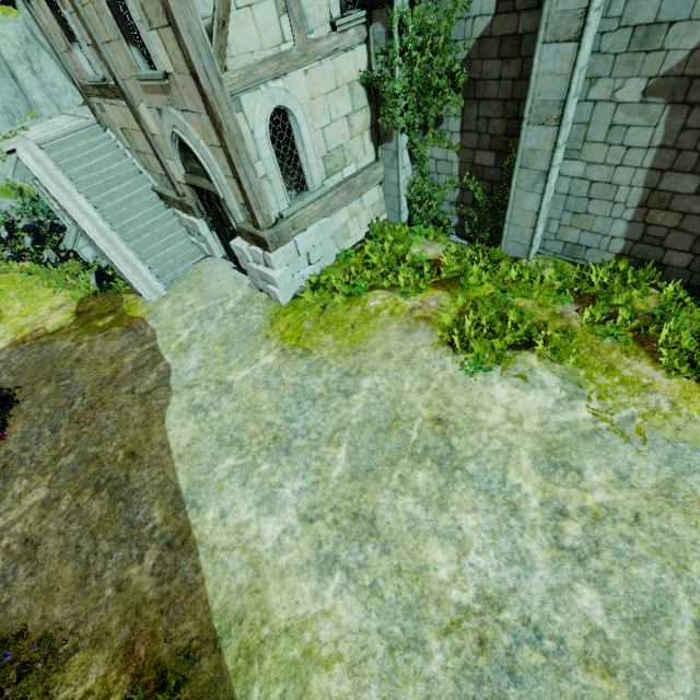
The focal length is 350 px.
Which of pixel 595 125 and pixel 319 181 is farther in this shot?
pixel 319 181

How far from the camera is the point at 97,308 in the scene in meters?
10.8

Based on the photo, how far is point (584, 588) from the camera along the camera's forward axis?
4.17 meters

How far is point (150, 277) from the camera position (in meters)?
10.6

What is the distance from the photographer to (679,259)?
642 cm

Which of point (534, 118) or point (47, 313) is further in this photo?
point (47, 313)

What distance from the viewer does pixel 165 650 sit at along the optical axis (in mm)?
4684

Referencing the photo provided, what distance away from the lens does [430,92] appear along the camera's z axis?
307 inches

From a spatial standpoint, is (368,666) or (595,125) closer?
(368,666)

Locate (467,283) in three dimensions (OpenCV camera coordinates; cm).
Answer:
(258, -145, 768)

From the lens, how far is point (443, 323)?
7.21 m

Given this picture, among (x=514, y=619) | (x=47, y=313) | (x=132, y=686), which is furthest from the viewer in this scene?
(x=47, y=313)

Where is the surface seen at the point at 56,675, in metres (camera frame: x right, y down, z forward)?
(-4.02, 4.45, 4.79)

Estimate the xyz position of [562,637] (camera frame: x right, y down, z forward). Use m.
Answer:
(2.41, 3.26, 3.97)

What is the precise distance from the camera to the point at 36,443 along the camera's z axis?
7.58 metres

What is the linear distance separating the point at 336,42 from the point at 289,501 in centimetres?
900

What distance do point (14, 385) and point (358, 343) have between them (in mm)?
9047

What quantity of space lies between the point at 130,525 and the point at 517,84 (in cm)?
1070

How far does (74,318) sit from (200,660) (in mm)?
10226

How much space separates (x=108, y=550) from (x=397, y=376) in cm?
580

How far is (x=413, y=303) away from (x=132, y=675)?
7.51 m

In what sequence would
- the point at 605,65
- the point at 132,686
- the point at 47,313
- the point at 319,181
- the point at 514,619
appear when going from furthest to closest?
the point at 47,313 → the point at 319,181 → the point at 605,65 → the point at 132,686 → the point at 514,619

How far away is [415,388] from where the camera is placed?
659 centimetres
